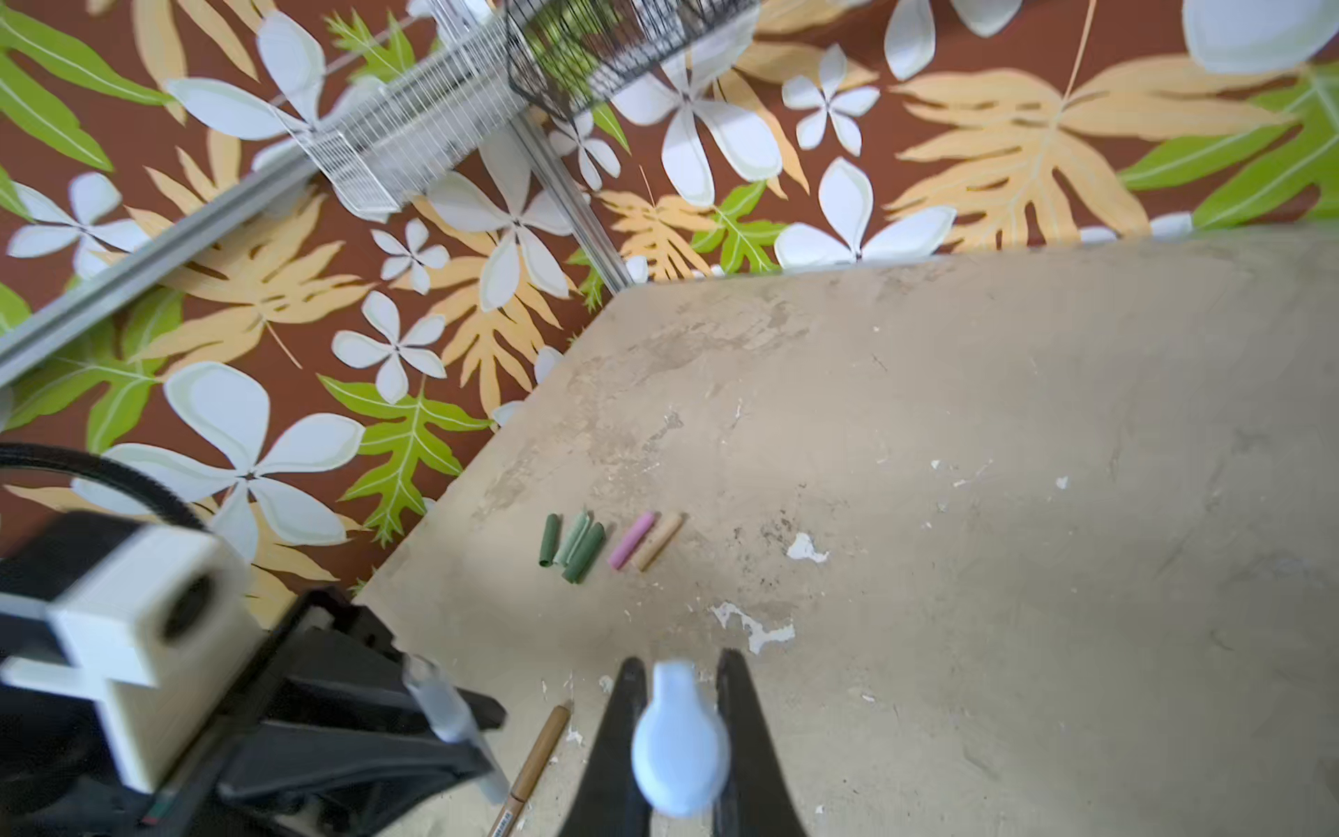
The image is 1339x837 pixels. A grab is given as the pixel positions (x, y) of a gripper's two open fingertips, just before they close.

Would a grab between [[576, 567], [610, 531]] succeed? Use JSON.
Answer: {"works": false, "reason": "finger_hits_object"}

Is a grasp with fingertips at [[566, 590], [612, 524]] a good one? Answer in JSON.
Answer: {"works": true}

